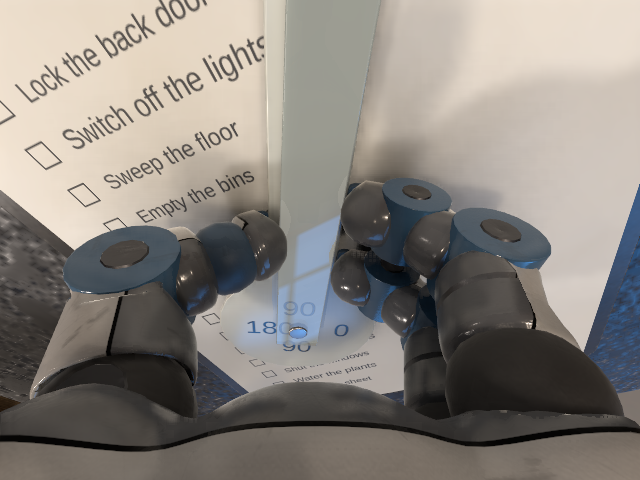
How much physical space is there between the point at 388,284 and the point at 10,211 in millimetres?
141

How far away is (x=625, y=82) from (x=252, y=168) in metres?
0.113

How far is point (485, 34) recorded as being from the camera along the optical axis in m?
0.075

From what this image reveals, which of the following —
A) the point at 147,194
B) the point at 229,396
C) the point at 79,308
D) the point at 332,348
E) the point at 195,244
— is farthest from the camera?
the point at 229,396

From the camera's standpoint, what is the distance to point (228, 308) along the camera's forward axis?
138 mm

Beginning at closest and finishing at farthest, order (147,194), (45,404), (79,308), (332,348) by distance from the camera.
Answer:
(45,404)
(79,308)
(147,194)
(332,348)

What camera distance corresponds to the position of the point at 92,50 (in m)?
0.076

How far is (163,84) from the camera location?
8.1 centimetres

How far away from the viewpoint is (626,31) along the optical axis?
0.246 ft

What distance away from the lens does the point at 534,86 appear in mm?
83

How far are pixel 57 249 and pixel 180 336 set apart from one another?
0.096m

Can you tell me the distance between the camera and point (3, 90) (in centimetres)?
8.1

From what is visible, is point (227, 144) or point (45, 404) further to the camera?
point (227, 144)

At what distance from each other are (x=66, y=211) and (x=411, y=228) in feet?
0.401

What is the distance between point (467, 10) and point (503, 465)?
9.3 cm

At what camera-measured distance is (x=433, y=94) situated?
3.29 inches

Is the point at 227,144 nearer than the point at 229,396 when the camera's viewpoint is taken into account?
Yes

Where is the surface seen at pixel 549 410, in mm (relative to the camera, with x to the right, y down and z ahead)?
(32, 24, 40)

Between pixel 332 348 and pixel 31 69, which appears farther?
pixel 332 348

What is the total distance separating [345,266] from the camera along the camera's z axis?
0.352ft

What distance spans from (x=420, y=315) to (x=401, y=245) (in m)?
0.023

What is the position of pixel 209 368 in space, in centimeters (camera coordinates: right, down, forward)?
(-6.9, 8.1, 18.0)

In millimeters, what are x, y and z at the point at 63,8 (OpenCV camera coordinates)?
(-63, -57, 70)
